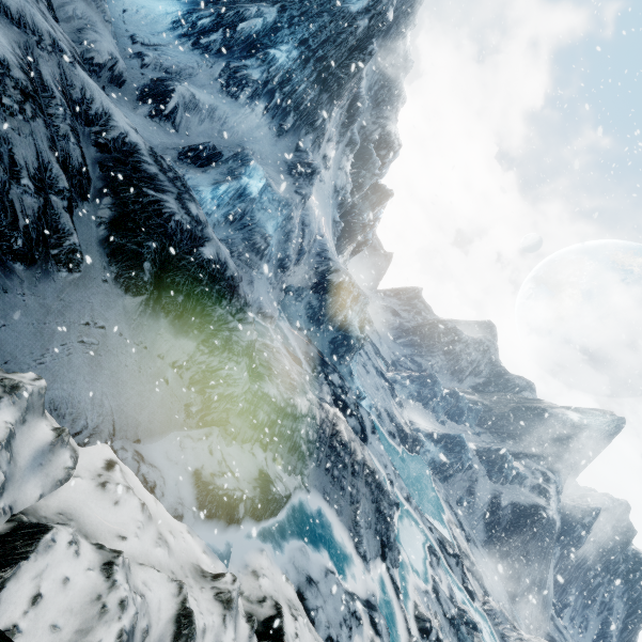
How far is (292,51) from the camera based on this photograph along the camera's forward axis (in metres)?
23.3

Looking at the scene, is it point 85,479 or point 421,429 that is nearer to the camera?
point 85,479

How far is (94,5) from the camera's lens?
16383mm

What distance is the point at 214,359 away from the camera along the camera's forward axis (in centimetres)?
1000

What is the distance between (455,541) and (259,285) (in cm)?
3082

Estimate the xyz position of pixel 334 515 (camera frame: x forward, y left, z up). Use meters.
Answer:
(13.40, -0.55, -7.71)

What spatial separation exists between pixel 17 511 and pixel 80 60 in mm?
11585

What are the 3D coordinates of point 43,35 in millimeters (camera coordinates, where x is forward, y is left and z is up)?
(7917, 6298, 6457)

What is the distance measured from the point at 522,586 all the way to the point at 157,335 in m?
56.4

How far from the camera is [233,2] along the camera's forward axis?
72.2ft

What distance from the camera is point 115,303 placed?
7.99m

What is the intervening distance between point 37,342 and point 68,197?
3.22 meters

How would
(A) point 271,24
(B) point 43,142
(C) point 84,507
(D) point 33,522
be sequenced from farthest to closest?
(A) point 271,24
(B) point 43,142
(C) point 84,507
(D) point 33,522

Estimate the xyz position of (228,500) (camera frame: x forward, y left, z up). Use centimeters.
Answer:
(823, 226, -436)

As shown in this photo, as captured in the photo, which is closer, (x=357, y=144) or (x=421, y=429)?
(x=357, y=144)

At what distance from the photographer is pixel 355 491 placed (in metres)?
15.0

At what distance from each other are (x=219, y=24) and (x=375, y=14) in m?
11.5

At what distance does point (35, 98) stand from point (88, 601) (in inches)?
355

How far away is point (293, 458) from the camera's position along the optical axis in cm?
1236

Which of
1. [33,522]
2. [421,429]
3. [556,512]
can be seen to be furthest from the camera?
[556,512]

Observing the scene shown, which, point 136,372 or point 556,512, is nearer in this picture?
point 136,372

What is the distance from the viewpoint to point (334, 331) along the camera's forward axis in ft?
89.7

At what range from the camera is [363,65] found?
2651 cm
